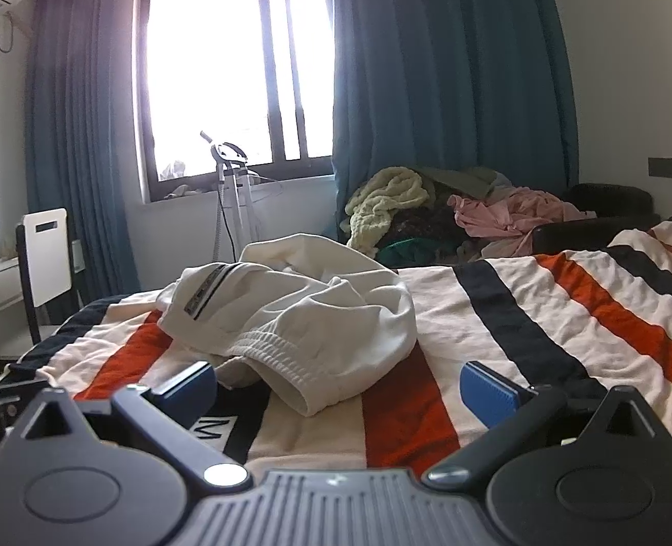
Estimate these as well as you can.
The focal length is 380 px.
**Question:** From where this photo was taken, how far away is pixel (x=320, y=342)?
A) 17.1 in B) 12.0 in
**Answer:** A) 17.1 in

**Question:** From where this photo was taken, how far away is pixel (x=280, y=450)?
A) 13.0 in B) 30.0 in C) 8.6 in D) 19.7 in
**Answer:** A) 13.0 in

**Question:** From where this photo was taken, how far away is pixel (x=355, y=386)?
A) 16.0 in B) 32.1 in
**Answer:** A) 16.0 in

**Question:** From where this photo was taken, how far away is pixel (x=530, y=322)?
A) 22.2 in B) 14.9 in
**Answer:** A) 22.2 in

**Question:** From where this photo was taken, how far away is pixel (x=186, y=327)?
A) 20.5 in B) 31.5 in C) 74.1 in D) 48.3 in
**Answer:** A) 20.5 in

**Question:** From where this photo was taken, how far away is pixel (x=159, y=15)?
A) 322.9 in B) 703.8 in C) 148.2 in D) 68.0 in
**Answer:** D) 68.0 in

